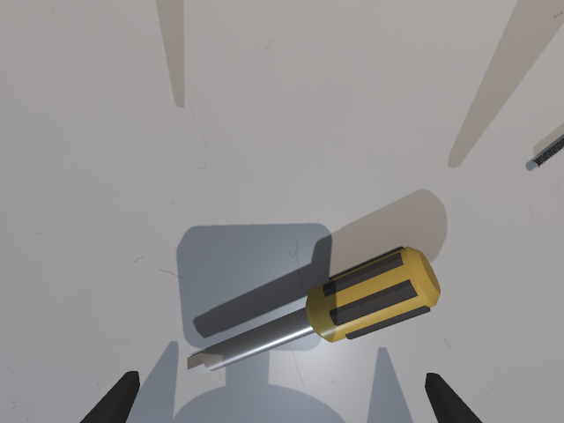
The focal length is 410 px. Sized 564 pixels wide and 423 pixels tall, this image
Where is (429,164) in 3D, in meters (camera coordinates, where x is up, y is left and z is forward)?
(0.015, -0.046, 0.127)

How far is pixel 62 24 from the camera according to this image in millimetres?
124

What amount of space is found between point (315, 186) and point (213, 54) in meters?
0.05

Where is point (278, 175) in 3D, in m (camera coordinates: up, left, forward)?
(0.012, 0.001, 0.137)

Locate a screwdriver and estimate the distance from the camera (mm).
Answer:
[339, 308], 135 mm

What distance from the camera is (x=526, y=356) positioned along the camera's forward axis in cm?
15.8

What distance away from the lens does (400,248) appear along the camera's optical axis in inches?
5.42

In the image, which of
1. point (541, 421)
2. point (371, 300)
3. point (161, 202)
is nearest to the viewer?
point (371, 300)

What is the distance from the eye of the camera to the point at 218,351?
0.16 meters

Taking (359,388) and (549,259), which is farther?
(359,388)

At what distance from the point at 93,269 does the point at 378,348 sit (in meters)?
0.12

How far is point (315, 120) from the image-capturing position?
0.13 metres

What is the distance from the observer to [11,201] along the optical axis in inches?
6.34

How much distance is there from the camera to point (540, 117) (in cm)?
11.5

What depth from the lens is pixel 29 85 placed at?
13.6cm

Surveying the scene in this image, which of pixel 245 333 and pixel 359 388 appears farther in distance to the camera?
pixel 359 388

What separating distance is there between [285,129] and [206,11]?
4.0 centimetres

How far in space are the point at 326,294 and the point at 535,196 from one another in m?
0.07
